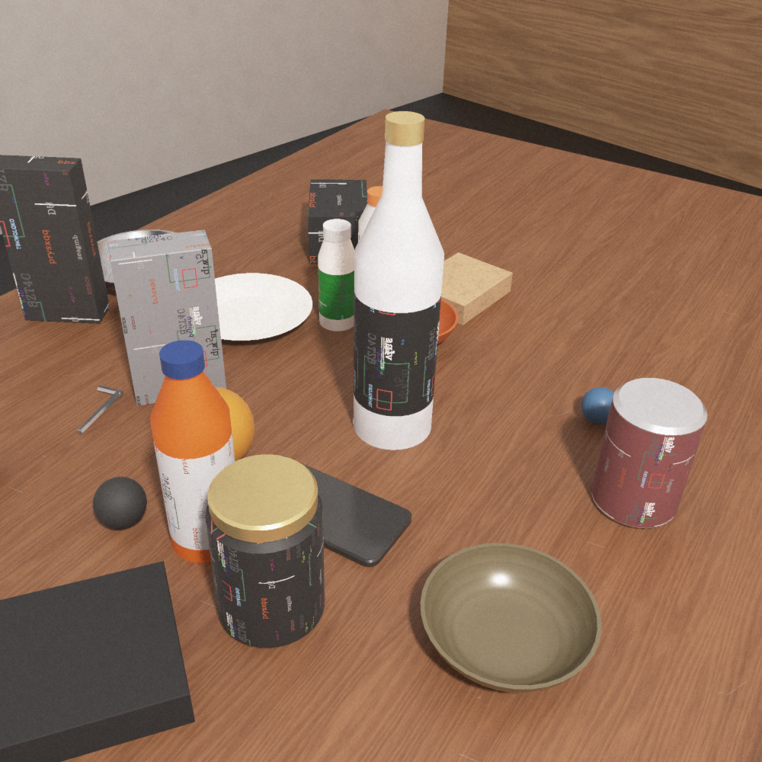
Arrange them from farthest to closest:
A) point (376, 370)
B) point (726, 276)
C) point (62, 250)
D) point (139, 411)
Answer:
point (726, 276) → point (62, 250) → point (139, 411) → point (376, 370)

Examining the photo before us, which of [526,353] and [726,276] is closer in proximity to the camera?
[526,353]

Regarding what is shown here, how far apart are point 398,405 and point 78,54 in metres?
2.844

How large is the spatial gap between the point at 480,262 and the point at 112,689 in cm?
67.2

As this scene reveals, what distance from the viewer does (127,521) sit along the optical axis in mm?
677

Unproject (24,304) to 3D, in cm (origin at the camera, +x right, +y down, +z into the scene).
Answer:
(-40.0, -8.6, 93.9)

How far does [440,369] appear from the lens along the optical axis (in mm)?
893

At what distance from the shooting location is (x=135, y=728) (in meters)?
0.539

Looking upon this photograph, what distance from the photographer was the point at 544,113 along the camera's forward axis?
427.4 cm

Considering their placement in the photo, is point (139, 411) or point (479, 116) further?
point (479, 116)

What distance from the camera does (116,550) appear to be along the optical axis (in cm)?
67.7

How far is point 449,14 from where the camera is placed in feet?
14.503

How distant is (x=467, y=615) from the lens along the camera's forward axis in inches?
24.74

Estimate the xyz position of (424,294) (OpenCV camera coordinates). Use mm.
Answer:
(36, -72, 694)

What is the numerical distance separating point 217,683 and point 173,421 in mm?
184

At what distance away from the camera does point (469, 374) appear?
2.912ft

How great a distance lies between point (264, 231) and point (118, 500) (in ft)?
1.867

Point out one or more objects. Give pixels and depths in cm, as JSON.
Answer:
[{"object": "ball", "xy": [120, 502], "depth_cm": 67.0}, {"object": "box", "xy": [166, 304], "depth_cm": 77.6}]
